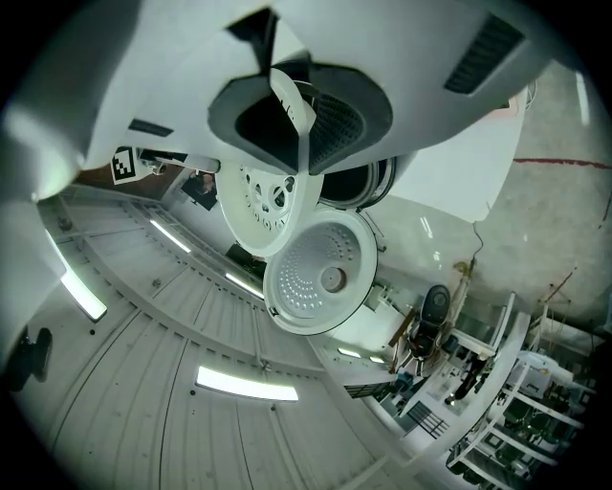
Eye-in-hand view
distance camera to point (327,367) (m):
2.55
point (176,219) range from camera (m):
3.75
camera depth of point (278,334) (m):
3.16
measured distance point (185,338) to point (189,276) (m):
1.70
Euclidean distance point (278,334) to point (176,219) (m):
4.68
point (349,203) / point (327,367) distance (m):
3.59
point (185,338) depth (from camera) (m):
1.40
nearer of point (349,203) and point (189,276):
point (349,203)
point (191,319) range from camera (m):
1.78
